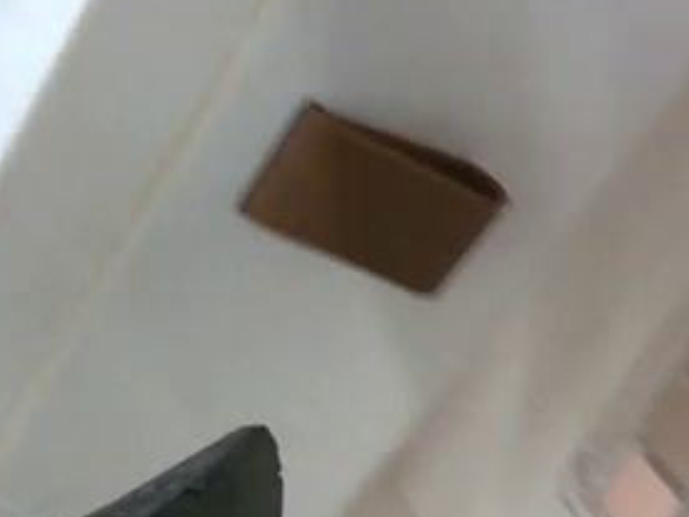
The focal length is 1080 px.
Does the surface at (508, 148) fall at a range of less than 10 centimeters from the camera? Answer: No
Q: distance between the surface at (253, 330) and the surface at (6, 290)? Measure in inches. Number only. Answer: 1.5
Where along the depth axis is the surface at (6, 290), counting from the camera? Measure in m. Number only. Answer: 0.154
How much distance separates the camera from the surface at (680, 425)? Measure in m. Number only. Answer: 0.232
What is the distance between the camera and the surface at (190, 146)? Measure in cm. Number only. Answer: 14.9
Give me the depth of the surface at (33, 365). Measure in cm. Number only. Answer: 16.5
